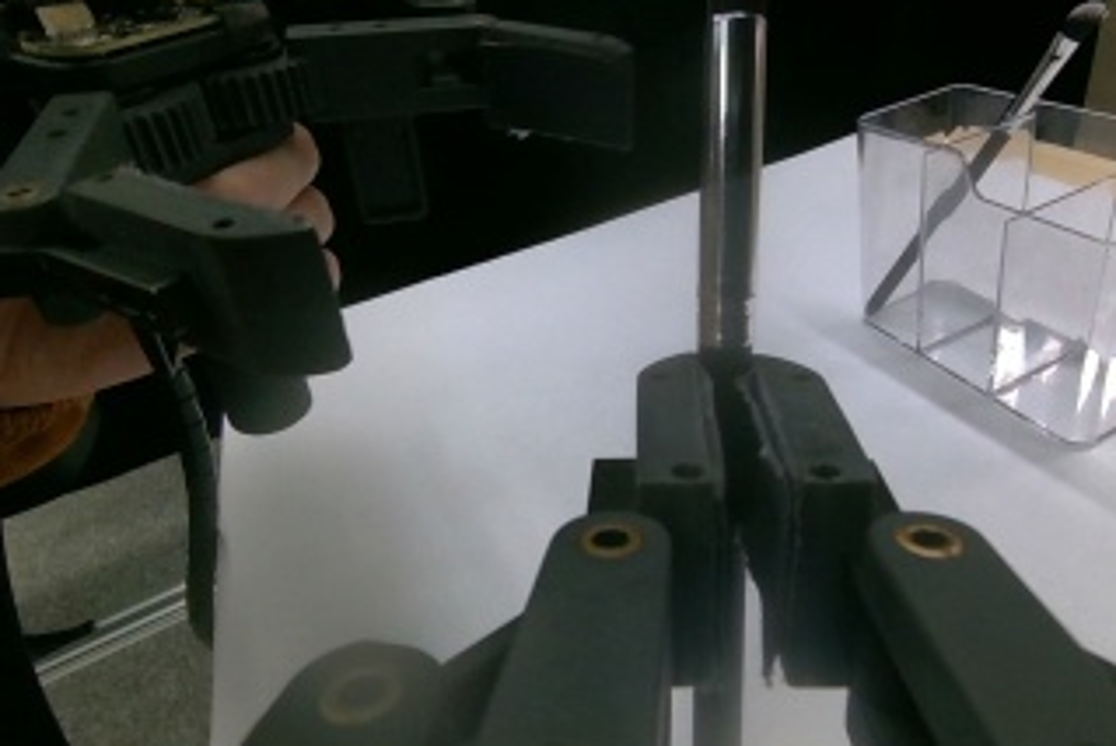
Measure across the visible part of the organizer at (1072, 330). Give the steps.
Real span ≈ 11.8 cm
Opposite edges: (999, 400), (1059, 105)
Span in pixels = √((1059 - 999)² + (400 - 105)²) = 301 px
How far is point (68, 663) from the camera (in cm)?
128.0
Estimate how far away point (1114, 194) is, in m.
0.282
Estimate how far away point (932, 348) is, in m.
0.331
